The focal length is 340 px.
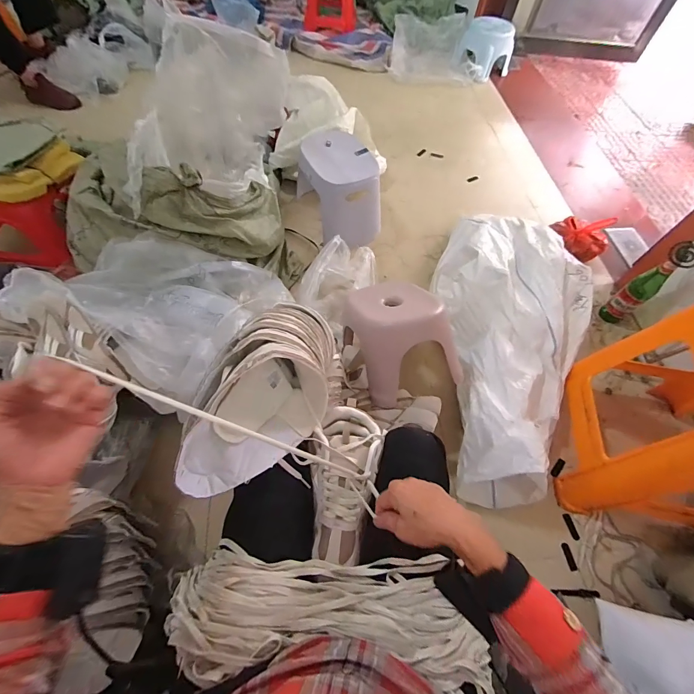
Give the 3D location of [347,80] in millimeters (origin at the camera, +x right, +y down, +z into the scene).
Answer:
(2, -1500, 1936)

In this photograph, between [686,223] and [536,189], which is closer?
[686,223]

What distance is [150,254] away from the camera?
2.853 feet

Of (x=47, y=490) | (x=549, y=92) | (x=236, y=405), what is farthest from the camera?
(x=549, y=92)

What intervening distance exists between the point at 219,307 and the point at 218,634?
648 mm

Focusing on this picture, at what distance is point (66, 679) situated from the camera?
64.6 cm

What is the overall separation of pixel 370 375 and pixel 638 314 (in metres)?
0.989

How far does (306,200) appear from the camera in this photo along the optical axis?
4.521 ft

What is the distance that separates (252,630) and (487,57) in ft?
8.820

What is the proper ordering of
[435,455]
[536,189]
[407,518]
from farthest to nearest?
[536,189], [435,455], [407,518]

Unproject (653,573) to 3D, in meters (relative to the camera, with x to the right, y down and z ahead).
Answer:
(0.741, 0.548, 0.833)

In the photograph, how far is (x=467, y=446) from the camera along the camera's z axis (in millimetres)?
819

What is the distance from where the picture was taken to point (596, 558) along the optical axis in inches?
32.74

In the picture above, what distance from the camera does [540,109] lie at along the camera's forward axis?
209.3 centimetres

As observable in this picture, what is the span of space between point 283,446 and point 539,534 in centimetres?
72.8

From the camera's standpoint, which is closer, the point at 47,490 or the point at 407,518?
the point at 47,490

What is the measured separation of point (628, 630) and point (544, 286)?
78.6 centimetres

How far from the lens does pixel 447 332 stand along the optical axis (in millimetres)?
756

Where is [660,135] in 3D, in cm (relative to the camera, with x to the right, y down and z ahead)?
(174.4, -117.3, 191.5)

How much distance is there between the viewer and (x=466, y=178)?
1522 mm

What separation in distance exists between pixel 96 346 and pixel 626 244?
176.7 centimetres

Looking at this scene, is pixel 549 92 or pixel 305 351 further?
pixel 549 92

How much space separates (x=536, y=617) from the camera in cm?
29.9
